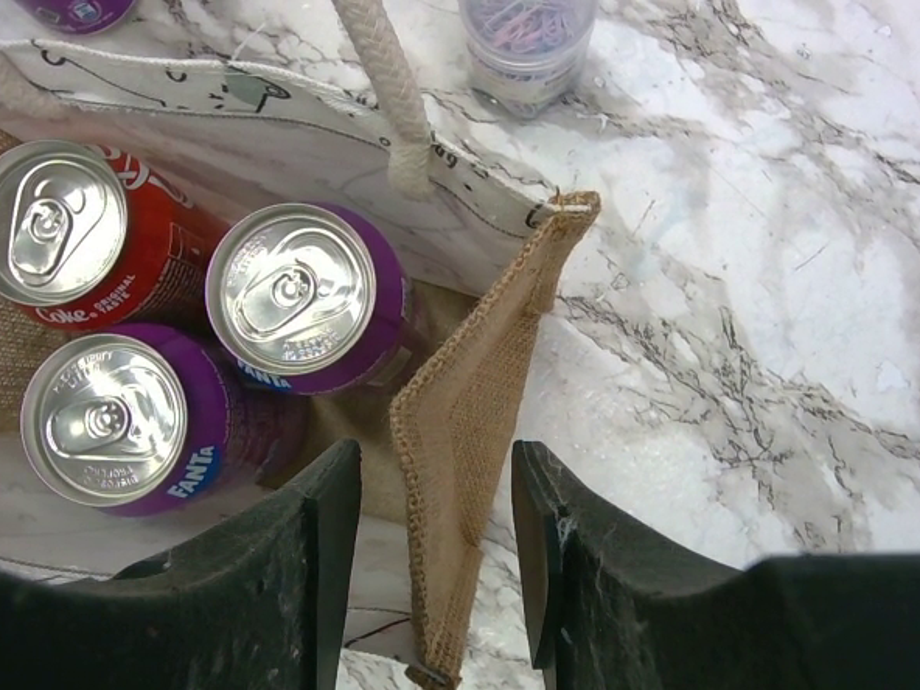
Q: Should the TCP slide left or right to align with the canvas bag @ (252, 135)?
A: Left.
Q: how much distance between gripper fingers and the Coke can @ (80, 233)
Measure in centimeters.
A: 13.8 cm.
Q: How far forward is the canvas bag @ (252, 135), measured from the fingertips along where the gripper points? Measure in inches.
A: 3.9 in.
